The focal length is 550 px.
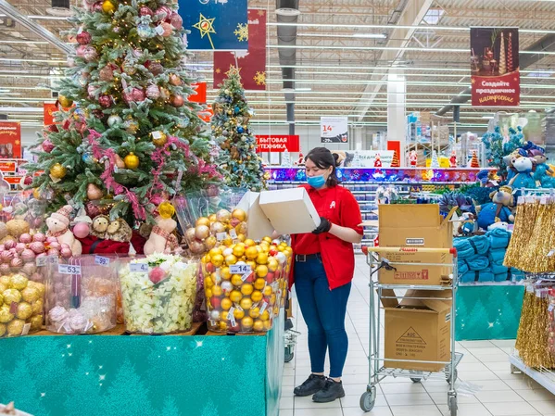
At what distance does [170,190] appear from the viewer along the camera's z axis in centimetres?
298

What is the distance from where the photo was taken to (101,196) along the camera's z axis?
9.85ft

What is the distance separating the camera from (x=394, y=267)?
3.37m

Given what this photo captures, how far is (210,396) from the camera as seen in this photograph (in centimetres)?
236

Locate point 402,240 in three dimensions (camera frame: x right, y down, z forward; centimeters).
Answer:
(77, 20, 340)

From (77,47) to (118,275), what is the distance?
1.39 metres

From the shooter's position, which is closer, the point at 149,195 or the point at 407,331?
the point at 149,195

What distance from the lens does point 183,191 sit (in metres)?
3.23

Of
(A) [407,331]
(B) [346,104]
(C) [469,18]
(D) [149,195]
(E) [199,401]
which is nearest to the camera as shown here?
(E) [199,401]

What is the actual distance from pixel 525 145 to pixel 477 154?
300 inches

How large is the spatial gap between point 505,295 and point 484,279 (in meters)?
0.25

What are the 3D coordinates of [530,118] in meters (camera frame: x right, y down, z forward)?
(3.12, -1.11, 6.81)

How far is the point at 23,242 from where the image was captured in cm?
274

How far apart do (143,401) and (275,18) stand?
12.2 metres

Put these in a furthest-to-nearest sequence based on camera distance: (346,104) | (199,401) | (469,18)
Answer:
(346,104) → (469,18) → (199,401)

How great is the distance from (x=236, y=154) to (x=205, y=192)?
435cm

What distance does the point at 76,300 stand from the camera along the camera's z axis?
2489 mm

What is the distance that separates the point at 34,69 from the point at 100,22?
55.7 feet

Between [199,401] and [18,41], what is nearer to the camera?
[199,401]

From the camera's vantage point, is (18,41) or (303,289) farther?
(18,41)

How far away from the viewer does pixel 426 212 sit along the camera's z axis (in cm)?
338

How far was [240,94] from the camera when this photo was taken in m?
7.48

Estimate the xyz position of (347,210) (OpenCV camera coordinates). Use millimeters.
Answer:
(442, 17, 3466)
